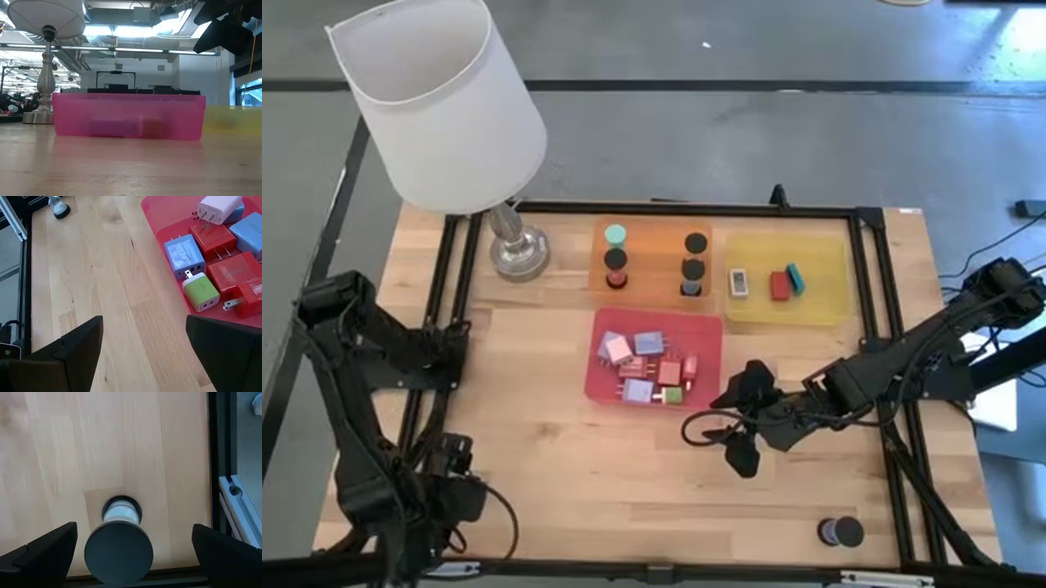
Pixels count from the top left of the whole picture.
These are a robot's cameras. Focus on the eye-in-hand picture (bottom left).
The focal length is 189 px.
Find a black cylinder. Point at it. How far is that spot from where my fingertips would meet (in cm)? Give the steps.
Where the fingertips would meet: pixel (133, 530), depth ≈ 11.0 cm
Black cylinder: pixel (119, 551), depth ≈ 12.0 cm
Forward = object depth - fingertip depth = 12.0 - 11.0 = 1.0 cm
Right of the fingertips ≈ -0.8 cm
Down from the fingertips ≈ 1.5 cm
Total distance = √(forward² + right² + down²) = √(1.0² + (-0.8)² + 1.5²) = 2.0 cm
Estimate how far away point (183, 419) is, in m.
0.198
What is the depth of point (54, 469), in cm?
21.5
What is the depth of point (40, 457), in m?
0.213
